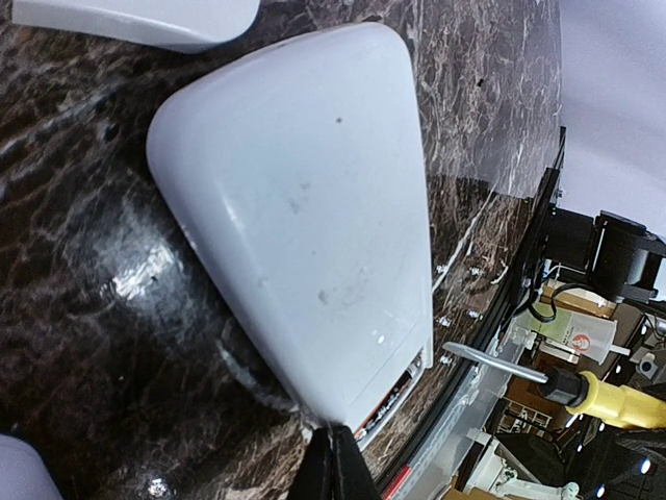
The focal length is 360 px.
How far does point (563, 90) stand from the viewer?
40.2 cm

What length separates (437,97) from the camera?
0.115 meters

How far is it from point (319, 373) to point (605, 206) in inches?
25.22

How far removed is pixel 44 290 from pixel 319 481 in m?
0.064

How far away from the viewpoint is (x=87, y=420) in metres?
0.053

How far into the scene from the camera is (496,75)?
15.7 cm

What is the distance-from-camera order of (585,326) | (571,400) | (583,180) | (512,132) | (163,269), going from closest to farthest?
(163,269) < (571,400) < (512,132) < (583,180) < (585,326)

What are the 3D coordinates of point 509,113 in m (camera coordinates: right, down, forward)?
(0.113, -0.084, 0.187)

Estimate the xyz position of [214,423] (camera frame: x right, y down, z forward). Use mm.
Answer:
(-27, 42, 79)

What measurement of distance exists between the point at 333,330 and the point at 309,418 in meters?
0.030

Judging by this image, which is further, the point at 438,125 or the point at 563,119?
the point at 563,119

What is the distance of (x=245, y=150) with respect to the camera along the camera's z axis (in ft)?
0.148

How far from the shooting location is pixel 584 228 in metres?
0.321

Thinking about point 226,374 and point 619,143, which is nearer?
point 226,374

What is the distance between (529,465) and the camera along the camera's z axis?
1.874 metres

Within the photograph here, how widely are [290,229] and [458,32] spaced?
0.117 m

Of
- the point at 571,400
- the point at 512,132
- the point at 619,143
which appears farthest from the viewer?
the point at 619,143

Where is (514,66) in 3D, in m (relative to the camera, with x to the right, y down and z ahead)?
(0.118, -0.114, 0.179)

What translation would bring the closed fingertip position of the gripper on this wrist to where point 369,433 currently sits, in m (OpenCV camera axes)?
(0.015, 0.015, 0.031)

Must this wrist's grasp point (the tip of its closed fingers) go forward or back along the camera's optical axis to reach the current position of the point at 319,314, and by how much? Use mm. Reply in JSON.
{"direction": "back", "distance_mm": 25}

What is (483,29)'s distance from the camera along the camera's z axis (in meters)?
0.133

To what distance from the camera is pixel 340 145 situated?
0.191ft

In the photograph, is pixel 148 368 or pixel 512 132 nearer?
pixel 148 368

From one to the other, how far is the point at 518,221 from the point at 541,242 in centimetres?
10.4

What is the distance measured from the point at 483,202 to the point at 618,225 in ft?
0.779

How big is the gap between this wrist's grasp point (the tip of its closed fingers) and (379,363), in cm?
2.7

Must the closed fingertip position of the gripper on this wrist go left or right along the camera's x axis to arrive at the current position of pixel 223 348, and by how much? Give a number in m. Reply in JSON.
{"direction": "left", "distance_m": 0.025}
